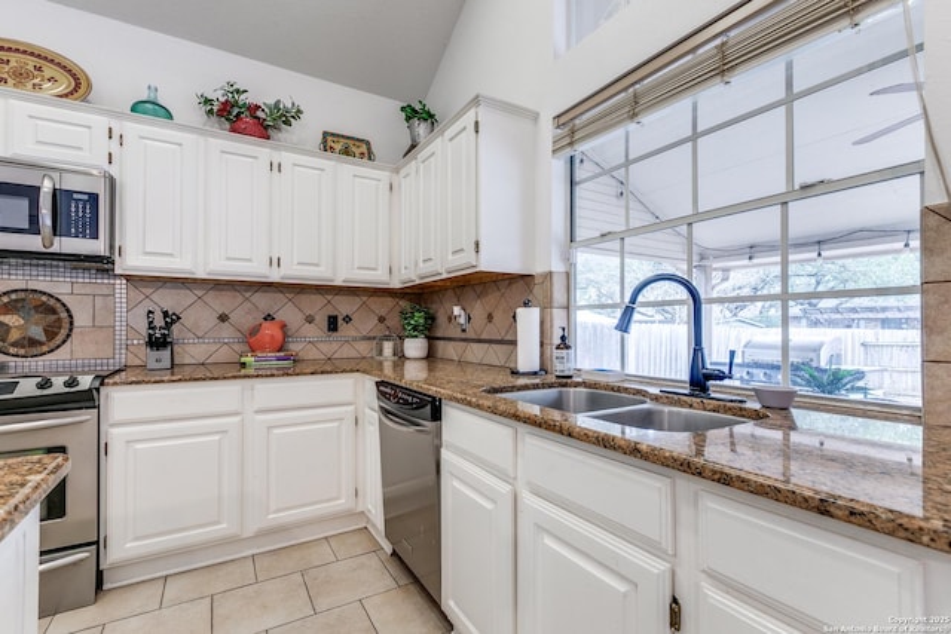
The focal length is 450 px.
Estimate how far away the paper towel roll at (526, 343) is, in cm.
214.1
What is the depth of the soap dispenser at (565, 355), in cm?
210.0
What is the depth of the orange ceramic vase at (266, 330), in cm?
271.3
